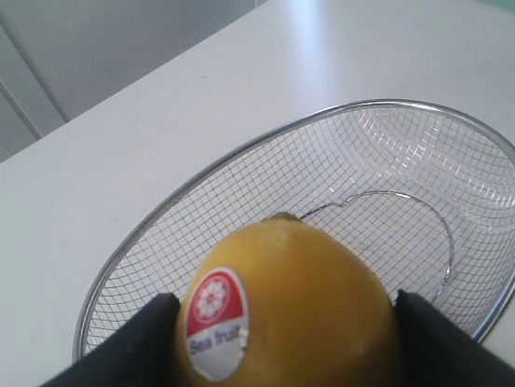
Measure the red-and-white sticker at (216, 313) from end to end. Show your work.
Actual size ≈ 2.3 cm
Endpoints: (216, 269), (216, 380)
Size in the image = 380 - 269 = 111 px
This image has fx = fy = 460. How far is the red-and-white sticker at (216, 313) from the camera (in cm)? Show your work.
Distance from the camera = focal length * actual size / size in the image = 460 * 2.3 / 111 = 9.5 cm
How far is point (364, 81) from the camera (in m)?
0.492
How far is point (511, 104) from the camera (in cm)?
42.7
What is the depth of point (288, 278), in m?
0.095
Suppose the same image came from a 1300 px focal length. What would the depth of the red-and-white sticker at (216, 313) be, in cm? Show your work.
Distance from the camera = focal length * actual size / size in the image = 1300 * 2.3 / 111 = 26.9 cm
